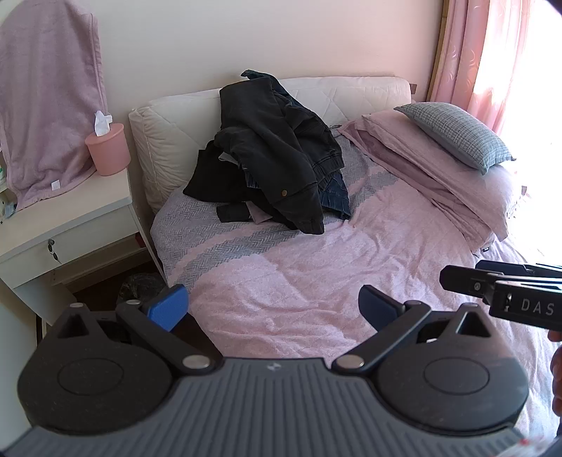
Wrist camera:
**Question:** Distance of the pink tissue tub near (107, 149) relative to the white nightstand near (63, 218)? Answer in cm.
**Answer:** roughly 24.4 cm

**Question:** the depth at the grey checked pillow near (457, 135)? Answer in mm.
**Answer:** roughly 708 mm

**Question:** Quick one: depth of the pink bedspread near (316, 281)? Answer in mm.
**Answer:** roughly 584 mm

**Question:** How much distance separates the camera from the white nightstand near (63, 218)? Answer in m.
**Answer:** roughly 0.557 m

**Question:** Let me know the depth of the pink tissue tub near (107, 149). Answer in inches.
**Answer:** roughly 25.4 in

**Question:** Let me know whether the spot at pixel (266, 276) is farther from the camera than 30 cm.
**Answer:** yes

